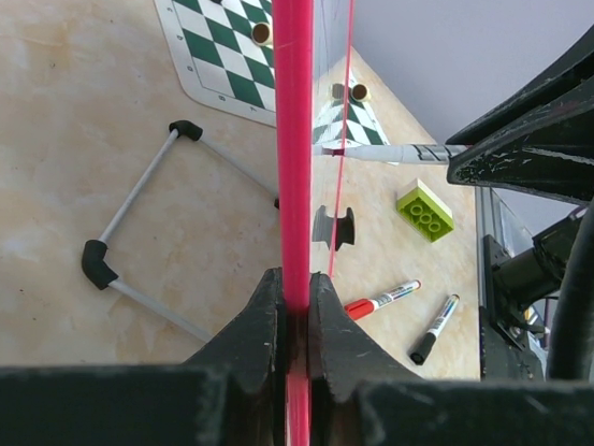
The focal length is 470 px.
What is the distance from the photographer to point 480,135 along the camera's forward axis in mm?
230

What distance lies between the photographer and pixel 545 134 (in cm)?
21.4

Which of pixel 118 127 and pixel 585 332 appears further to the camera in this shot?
pixel 118 127

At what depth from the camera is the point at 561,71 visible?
0.696ft

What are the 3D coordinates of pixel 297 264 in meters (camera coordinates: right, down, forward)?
(0.000, 0.010, 0.107)

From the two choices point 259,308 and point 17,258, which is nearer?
point 259,308

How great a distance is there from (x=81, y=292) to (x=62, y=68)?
155 mm

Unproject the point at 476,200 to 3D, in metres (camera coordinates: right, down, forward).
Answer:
(0.296, -0.037, 0.765)

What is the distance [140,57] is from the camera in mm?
352

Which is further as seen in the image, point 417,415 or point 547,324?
point 547,324

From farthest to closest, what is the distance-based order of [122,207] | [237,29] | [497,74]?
[497,74], [237,29], [122,207]

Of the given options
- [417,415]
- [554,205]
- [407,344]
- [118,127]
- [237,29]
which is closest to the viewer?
[417,415]

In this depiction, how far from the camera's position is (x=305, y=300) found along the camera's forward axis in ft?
0.37

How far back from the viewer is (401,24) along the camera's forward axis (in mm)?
776

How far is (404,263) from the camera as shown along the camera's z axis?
1.552 feet

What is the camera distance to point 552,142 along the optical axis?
0.22 metres

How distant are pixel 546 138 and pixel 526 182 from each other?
2.7 centimetres

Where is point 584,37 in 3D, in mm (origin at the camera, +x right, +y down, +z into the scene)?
(132, -85, 210)

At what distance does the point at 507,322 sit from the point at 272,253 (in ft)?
1.18

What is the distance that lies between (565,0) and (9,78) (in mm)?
755

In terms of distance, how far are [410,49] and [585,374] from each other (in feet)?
2.57

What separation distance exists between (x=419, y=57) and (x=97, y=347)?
2.425 feet

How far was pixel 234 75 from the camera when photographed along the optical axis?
0.44 meters
